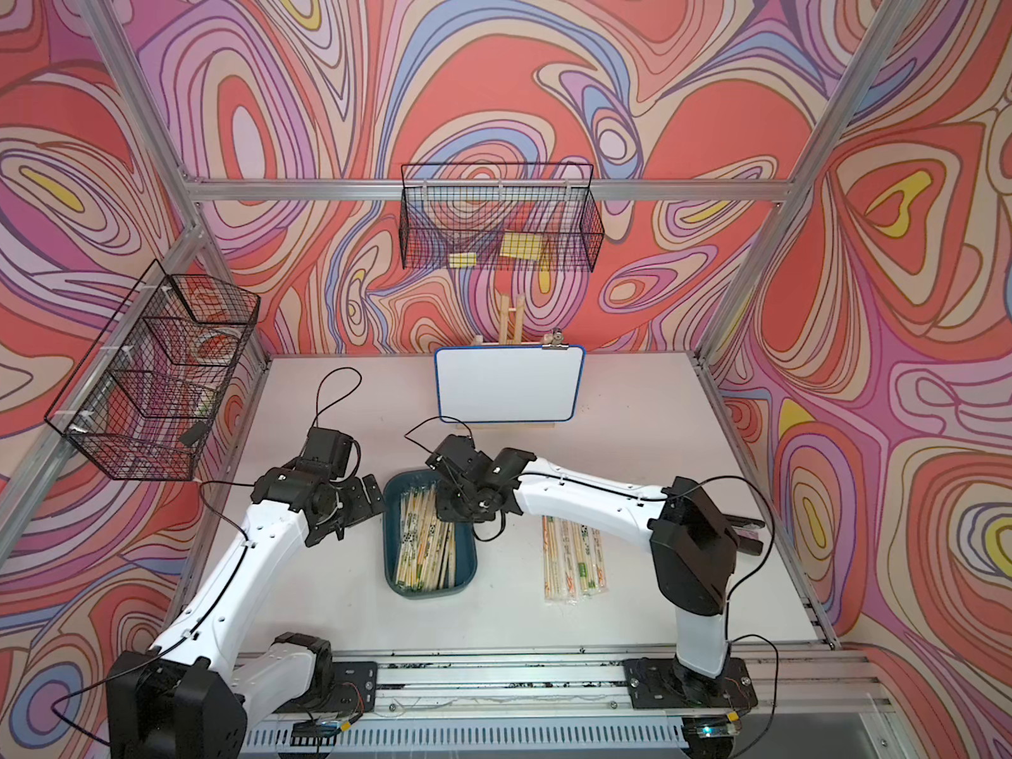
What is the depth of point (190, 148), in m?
0.862
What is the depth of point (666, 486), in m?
0.512
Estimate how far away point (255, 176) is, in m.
0.906
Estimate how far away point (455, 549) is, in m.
0.891
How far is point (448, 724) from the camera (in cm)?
72.1
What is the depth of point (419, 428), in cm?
79.4
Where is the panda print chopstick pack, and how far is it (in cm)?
(590, 552), 89.3 cm
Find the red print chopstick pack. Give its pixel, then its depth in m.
(601, 577), 0.861 m
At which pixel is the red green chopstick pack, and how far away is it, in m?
(552, 532), 0.916 m
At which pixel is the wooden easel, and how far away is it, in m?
(513, 338), 0.915 m
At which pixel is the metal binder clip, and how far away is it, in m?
(555, 340), 0.886 m
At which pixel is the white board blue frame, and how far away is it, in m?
(487, 384), 0.967 m
